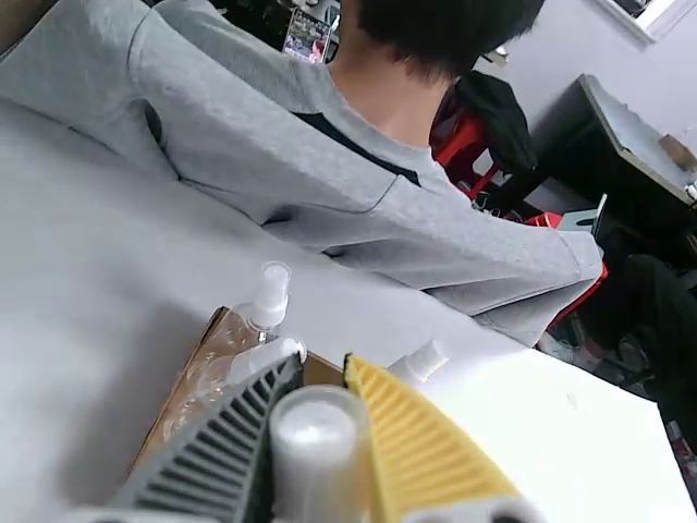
Query: Depth reading at pixel [33, 68] (cm)? Answer in JSON.
Result: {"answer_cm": 34.7}
Query: Could you check if pixel [95, 223] is closer to the camera than 82 centimetres? Answer in JSON.
Result: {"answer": true}
Query: farther from camera: pixel [180, 215] than pixel [303, 206]? Answer in JSON.
Result: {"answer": true}
Query: Checking: how far is pixel [340, 501] from my camera right now (cm)? Answer in JSON.
Result: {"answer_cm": 9.6}
